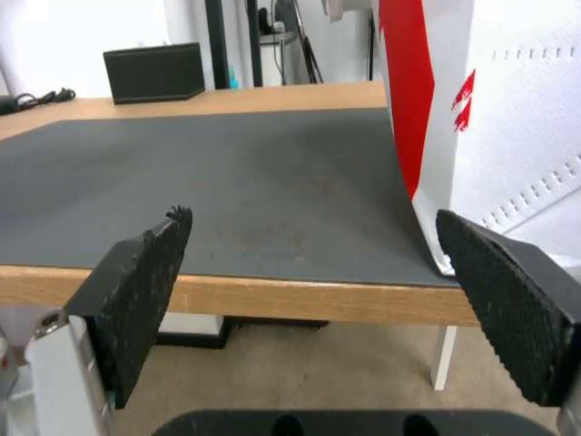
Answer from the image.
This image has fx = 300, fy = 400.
Relative to the camera, the mat @ (x=211, y=182) sits at a depth of 35 centimetres.
The estimated depth of the spot at pixel (x=252, y=114) from the camera is 57 centimetres.
From the viewpoint of this photo, the spot at pixel (x=406, y=379) is 107 centimetres away.
The image puts the spot at pixel (x=500, y=300) at a depth of 9 centimetres.
The range from the camera to the spot at pixel (x=107, y=366) is 8 centimetres.
